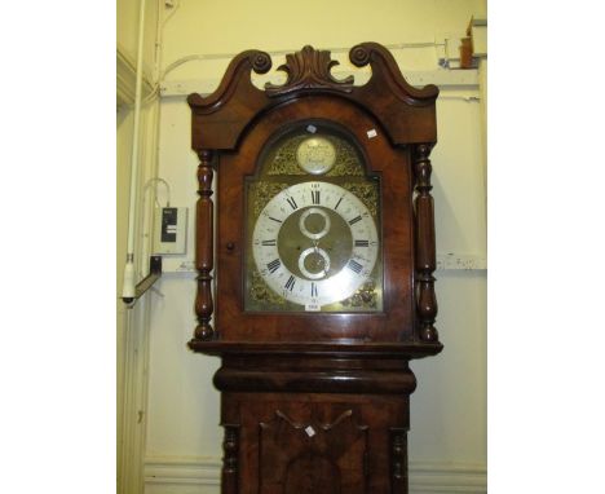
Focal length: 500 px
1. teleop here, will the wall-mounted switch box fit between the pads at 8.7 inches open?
Yes
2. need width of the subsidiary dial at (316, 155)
3.7 inches
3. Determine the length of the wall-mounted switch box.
5.4 inches
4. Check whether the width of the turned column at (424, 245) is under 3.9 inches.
Yes
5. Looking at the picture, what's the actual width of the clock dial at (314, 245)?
11.8 inches
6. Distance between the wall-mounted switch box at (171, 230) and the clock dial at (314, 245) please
20.8 inches
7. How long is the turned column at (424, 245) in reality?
17.6 inches
